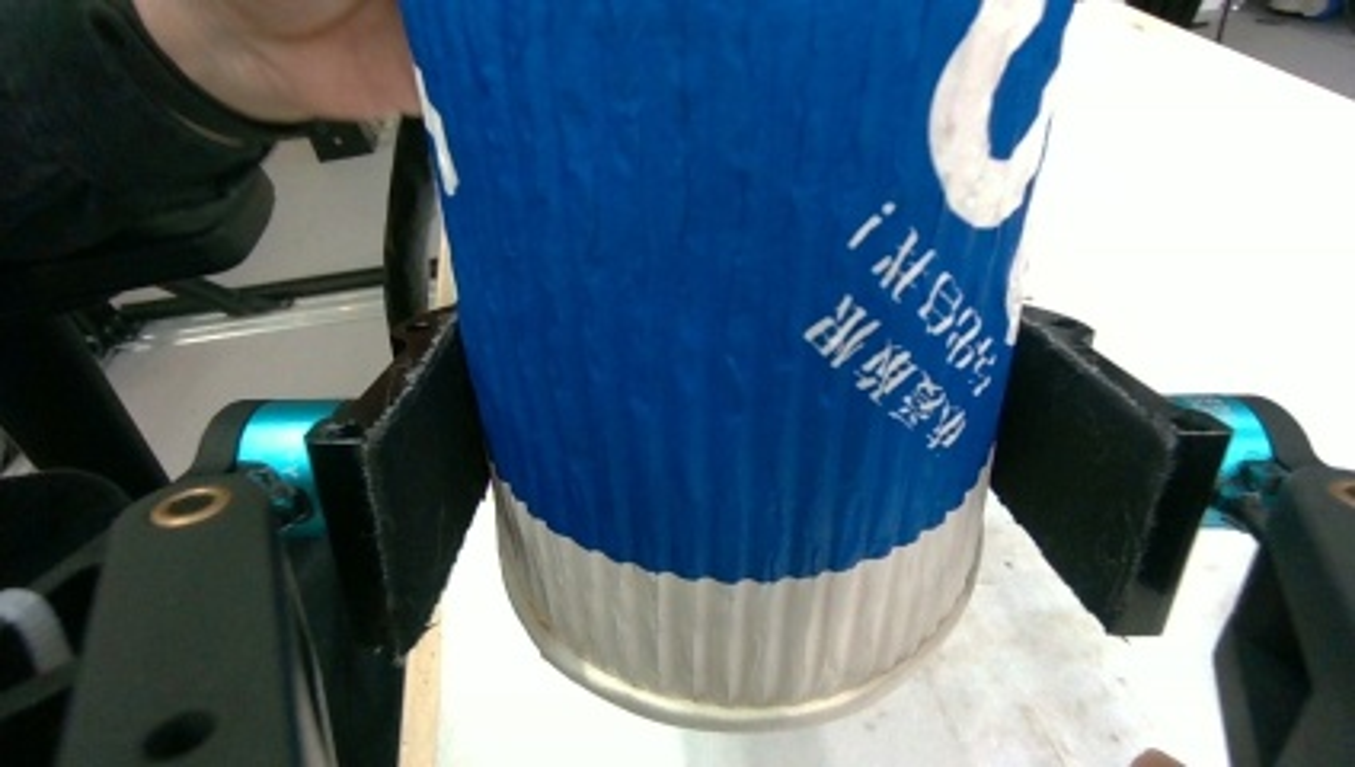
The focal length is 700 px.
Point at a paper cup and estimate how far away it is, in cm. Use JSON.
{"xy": [736, 170], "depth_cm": 5.9}
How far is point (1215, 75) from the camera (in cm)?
46.5
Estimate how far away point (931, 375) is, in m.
0.073
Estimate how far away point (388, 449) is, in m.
0.078
